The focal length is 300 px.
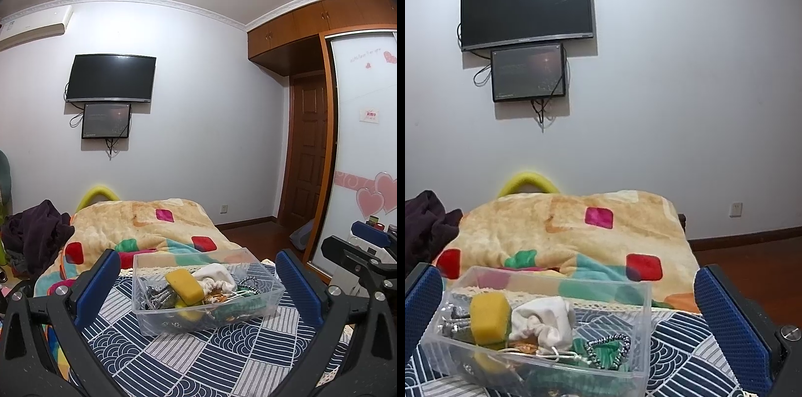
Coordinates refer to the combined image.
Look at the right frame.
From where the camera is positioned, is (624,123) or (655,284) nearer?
(655,284)

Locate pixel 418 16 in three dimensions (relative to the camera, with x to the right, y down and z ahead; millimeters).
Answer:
(-1088, -1108, 1349)

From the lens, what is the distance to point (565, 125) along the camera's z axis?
1.620m

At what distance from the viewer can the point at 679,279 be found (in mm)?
642

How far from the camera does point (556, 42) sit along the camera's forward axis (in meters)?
1.434

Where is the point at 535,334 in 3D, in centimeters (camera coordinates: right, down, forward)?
(-6.6, 13.9, 28.3)

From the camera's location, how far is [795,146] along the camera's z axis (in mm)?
1745

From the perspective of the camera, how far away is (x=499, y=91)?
4.817ft

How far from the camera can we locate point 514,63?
143.1cm

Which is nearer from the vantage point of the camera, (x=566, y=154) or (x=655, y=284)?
(x=655, y=284)

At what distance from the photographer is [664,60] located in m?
1.549

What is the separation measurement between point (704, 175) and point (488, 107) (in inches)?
51.45

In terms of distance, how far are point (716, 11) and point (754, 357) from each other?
1.917 metres

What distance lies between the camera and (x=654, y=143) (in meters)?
1.684

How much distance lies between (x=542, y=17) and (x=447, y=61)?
0.610 meters

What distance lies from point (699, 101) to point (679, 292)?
1326mm
